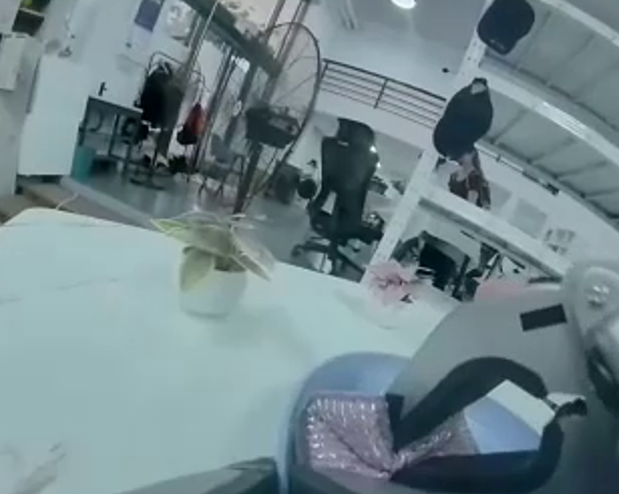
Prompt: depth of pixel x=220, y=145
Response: approx. 392.1 cm

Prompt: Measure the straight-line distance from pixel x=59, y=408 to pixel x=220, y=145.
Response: approx. 421.0 cm

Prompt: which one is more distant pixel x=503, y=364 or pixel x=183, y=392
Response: pixel x=183, y=392

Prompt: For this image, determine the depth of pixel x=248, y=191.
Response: approx. 134.8 cm

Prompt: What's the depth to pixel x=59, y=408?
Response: approx. 9.5 cm

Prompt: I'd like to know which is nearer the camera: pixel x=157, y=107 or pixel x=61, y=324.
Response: pixel x=61, y=324

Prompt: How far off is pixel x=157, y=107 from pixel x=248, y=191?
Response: approx. 289.5 cm

